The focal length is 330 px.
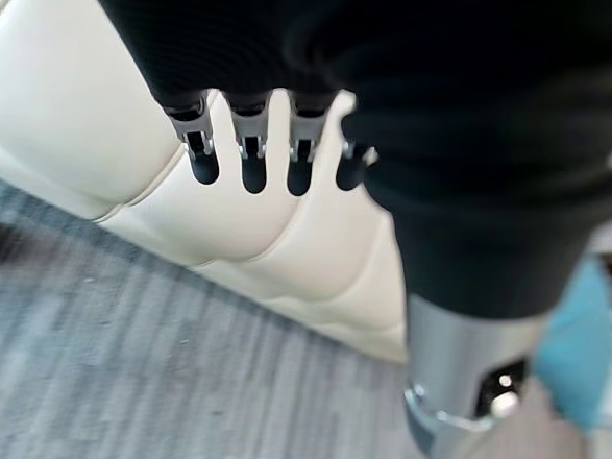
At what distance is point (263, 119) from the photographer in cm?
14.3

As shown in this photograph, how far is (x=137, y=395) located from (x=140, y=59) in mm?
701

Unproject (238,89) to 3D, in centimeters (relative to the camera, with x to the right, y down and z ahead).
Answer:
(-1.7, -3.6, 8.5)

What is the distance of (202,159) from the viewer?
6.48 inches

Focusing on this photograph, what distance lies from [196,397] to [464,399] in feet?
2.520

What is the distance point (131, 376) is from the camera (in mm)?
610

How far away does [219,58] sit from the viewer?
0.076m

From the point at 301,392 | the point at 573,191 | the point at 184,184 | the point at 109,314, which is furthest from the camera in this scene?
the point at 301,392

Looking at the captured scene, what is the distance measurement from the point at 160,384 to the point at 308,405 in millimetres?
492

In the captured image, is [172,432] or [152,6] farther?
[172,432]

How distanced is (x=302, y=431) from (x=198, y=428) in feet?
1.198

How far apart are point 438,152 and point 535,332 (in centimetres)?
4.0

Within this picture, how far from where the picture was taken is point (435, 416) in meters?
0.074

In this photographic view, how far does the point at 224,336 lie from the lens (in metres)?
0.775

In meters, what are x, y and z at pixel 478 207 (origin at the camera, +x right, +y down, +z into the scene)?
(0.027, -0.003, 0.052)

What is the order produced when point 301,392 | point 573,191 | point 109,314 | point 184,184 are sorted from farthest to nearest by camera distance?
point 301,392, point 109,314, point 184,184, point 573,191

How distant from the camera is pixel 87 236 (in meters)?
0.589

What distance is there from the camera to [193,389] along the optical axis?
2.299 feet

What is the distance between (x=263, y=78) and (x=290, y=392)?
0.978 metres

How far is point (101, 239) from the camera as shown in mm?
604

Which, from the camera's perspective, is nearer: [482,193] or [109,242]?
[482,193]

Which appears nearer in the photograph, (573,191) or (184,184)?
(573,191)

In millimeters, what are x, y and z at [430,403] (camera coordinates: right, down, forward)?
(29, 40, 75)
